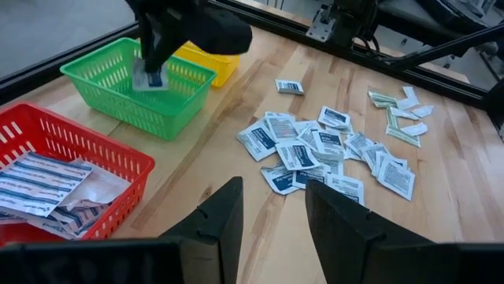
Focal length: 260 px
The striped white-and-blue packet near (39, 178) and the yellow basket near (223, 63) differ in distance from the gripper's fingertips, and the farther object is the yellow basket.
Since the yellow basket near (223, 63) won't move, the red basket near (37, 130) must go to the right in the image to meet it.
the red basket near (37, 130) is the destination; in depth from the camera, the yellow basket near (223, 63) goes closer
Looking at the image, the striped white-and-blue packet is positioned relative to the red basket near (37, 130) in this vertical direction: down.
